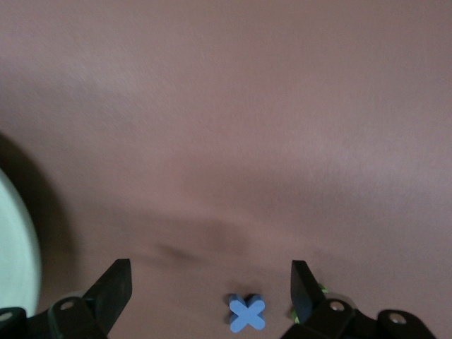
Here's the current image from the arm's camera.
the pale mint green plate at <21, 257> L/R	Left.
